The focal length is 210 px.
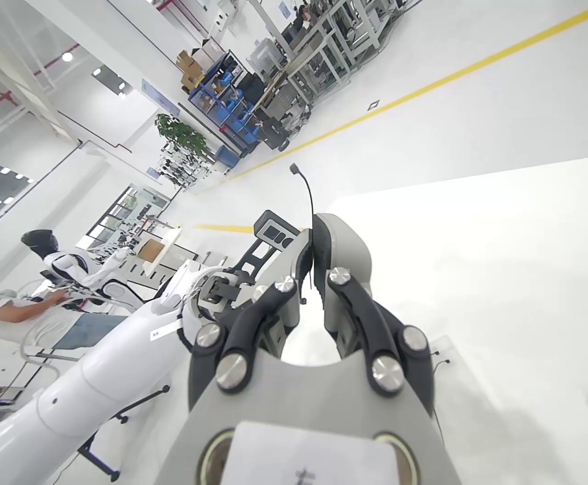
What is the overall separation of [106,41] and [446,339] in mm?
6111

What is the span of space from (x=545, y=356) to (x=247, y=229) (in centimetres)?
278.5

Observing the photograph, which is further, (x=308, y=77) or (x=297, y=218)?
(x=308, y=77)

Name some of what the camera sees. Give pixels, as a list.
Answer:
- clear flat tray (449, 349)

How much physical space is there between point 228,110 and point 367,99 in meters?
3.349

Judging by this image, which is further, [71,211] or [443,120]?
[71,211]

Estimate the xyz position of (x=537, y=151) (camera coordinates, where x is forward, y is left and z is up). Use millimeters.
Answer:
(1028, -1133, 379)

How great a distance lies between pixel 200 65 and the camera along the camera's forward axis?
4.101 metres

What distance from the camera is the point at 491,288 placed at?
28.4cm

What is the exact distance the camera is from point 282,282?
8.7 centimetres

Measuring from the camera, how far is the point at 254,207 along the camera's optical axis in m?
3.057

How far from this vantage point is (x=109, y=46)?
364.4 centimetres

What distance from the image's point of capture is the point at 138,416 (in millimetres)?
2017

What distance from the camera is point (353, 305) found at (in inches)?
3.00

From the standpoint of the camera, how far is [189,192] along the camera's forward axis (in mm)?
6154

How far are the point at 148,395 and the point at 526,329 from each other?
2.909 m

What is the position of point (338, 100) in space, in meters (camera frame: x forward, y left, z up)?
(3.136, -0.415, 1.946)

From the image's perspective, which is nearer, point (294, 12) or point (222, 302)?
point (222, 302)
